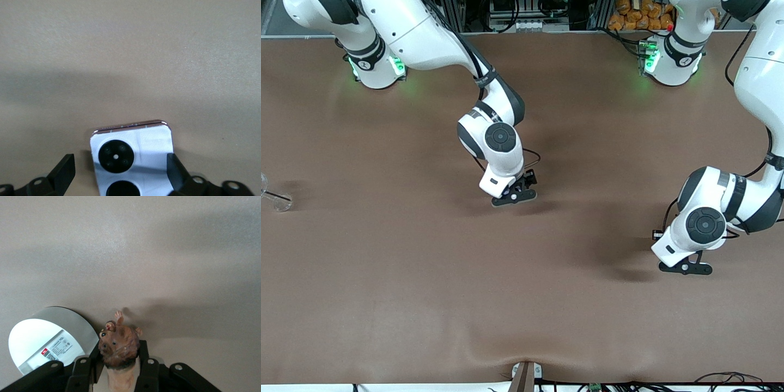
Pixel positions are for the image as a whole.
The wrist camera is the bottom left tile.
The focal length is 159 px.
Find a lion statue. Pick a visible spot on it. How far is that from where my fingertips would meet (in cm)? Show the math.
Where the fingertips would meet: pixel (121, 355), depth ~ 16.4 cm
Lion statue: pixel (118, 345), depth ~ 11.6 cm
Ahead = object depth - fingertip depth = 11.6 - 16.4 = -4.8 cm
Right of the fingertips ~ 0.1 cm
Down from the fingertips ~ -2.6 cm
Distance = sqrt(ahead**2 + right**2 + down**2) = sqrt((-4.8)**2 + 0.1**2 + (-2.6)**2) = 5.5 cm
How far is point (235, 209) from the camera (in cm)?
13.9
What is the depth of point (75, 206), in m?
0.17
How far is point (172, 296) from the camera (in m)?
0.18
